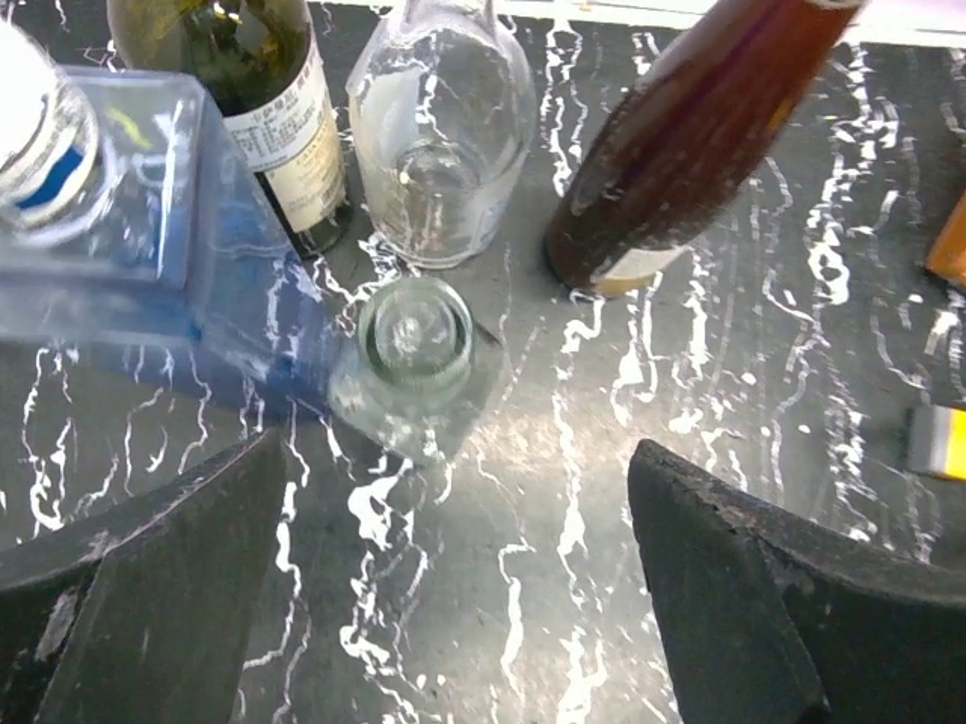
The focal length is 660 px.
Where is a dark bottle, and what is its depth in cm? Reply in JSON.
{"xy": [689, 131], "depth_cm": 25.3}
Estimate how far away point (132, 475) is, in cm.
39.6
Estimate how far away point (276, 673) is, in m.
0.384
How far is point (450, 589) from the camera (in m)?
0.398
